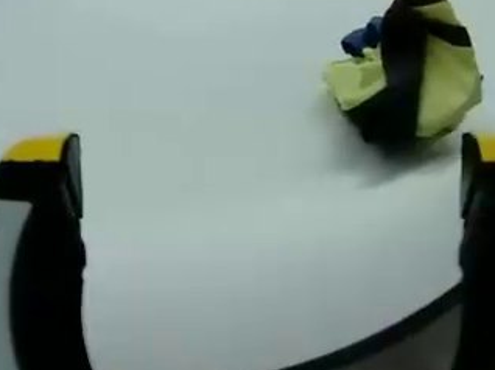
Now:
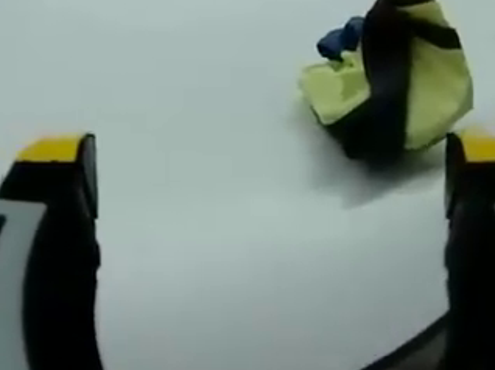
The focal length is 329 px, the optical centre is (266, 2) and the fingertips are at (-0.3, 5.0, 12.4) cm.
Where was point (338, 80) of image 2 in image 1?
[358, 71]
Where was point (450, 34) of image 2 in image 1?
[461, 32]
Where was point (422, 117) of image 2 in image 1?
[433, 108]
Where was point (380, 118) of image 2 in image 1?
[395, 108]
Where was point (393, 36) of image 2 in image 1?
[408, 33]
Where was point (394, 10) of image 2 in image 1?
[409, 9]
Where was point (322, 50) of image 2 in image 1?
[346, 47]
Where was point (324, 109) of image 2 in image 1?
[344, 97]
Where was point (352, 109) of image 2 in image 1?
[370, 97]
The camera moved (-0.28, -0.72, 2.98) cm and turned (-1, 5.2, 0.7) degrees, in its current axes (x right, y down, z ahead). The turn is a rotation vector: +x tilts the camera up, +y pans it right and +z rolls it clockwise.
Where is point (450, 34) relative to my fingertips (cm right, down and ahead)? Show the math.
Same point in image 1: (461, 32)
Lens distortion: too large to triangulate
Depth by eye ~ 23.8 cm
Right of the camera ~ 15.1 cm
Down from the camera ~ 2.7 cm
Offset = (right, down, depth) - fingertips = (15.1, 2.7, 23.8) - (-0.3, 5.0, 12.4) = (15.4, -2.3, 11.4) cm
Between the fingers? no
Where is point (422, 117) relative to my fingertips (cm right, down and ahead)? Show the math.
Same point in image 1: (433, 108)
Lens distortion: too large to triangulate
Depth by eye ~ 22.8 cm
Right of the camera ~ 12.4 cm
Down from the camera ~ 9.1 cm
Offset = (right, down, depth) - fingertips = (12.4, 9.1, 22.8) - (-0.3, 5.0, 12.4) = (12.7, 4.1, 10.4) cm
Between the fingers? no
